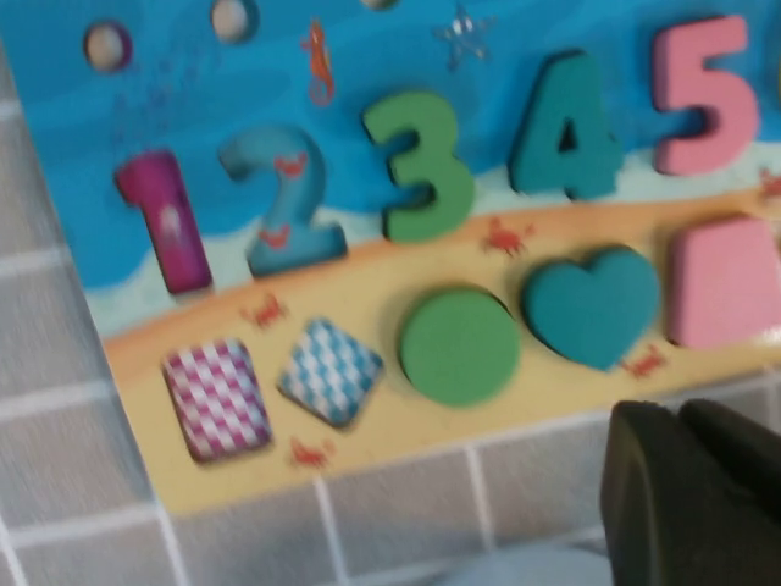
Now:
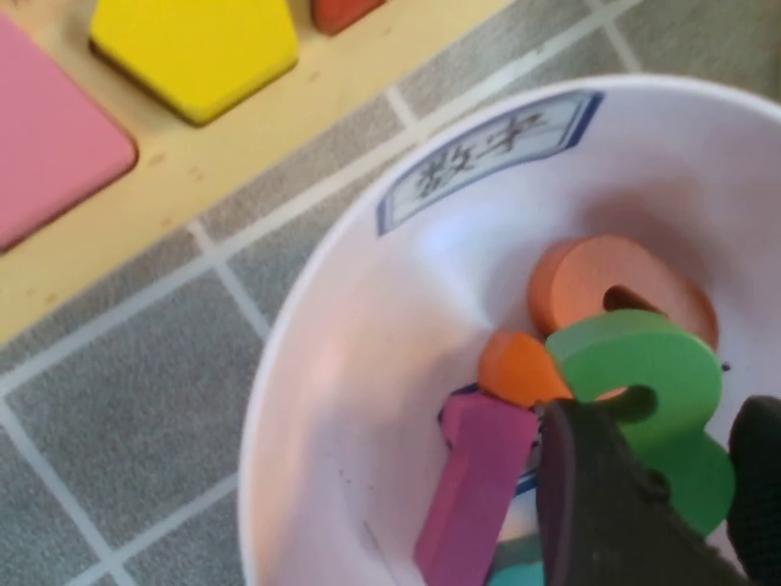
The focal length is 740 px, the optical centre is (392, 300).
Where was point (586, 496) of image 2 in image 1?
on the gripper
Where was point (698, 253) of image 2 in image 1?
out of view
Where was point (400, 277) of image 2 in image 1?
out of view
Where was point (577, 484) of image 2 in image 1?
on the gripper
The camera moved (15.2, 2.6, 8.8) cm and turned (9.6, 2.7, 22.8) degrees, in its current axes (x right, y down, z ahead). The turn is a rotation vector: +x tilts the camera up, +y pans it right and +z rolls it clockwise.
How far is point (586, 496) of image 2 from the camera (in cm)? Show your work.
In image 1: it moves with the camera, so can't triangulate
Depth ≈ 8.2 cm
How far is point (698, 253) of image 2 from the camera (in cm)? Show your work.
In image 1: out of view, so can't triangulate
Depth ≈ 14.3 cm
